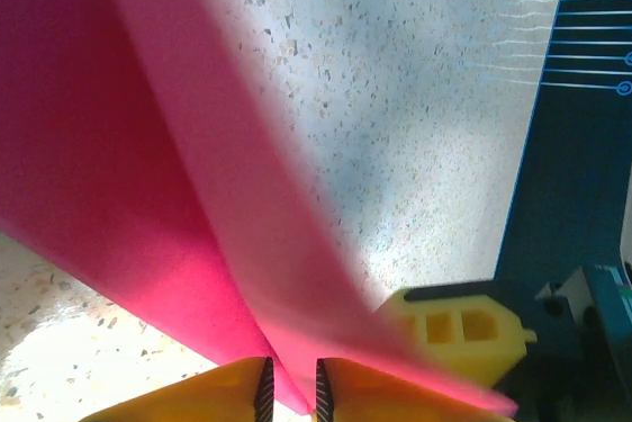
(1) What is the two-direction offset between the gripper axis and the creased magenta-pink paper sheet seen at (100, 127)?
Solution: left: 1.5 inches and up: 2.0 inches
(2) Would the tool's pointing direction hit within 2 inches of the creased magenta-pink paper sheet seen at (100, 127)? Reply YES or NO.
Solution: NO
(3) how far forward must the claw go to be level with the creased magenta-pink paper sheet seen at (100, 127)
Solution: about 0.6 inches
